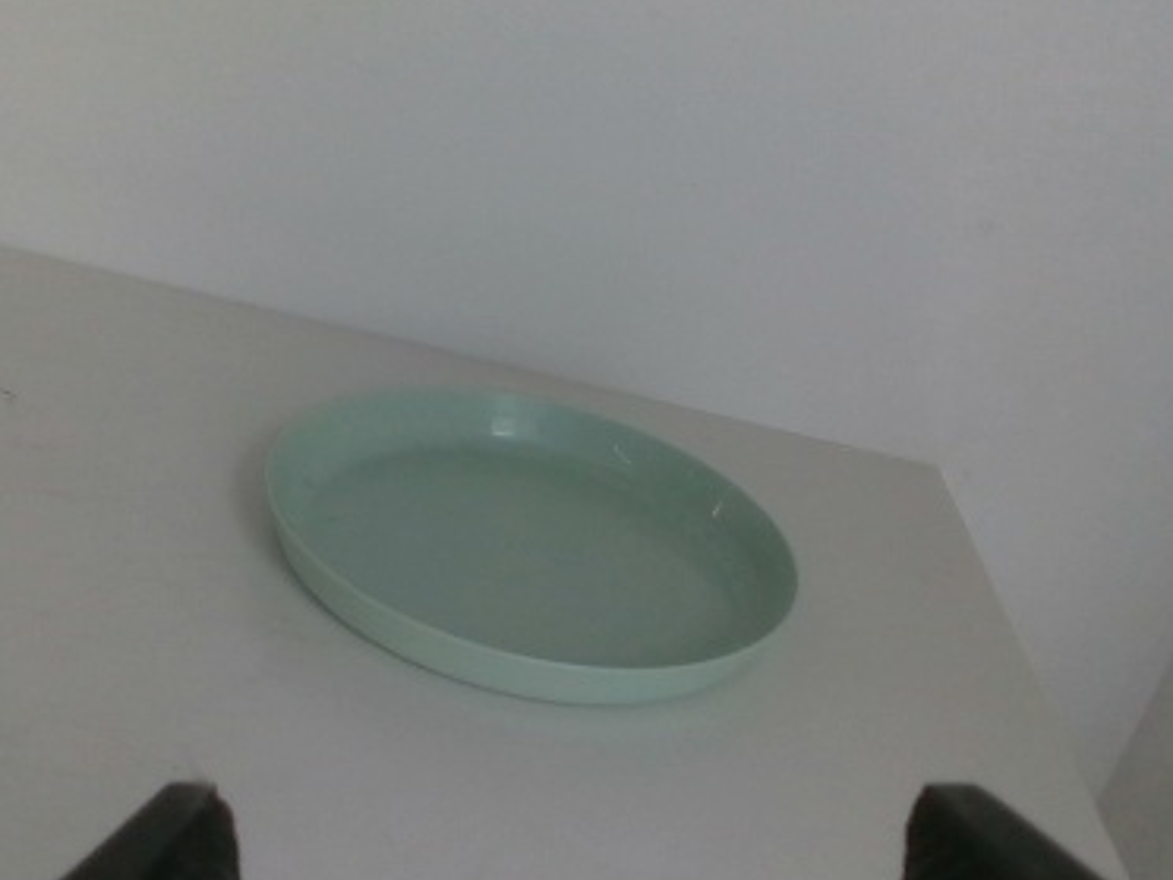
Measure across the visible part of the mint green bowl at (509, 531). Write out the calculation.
Real span ≈ 18.2 cm
Edge pixels: (267, 476), (784, 617)
Span in pixels = √((784 - 267)² + (617 - 476)²) = 536 px
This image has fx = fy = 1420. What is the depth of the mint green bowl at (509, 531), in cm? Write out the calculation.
Depth = focal length · real span / span in pixels = 1420 · 18.2 / 536 = 48.2 cm
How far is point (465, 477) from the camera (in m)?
0.55
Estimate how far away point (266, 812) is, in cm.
35.8
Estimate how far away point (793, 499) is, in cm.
59.7
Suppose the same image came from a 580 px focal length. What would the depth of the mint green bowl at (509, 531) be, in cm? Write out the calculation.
Depth = focal length · real span / span in pixels = 580 · 18.2 / 536 = 19.7 cm
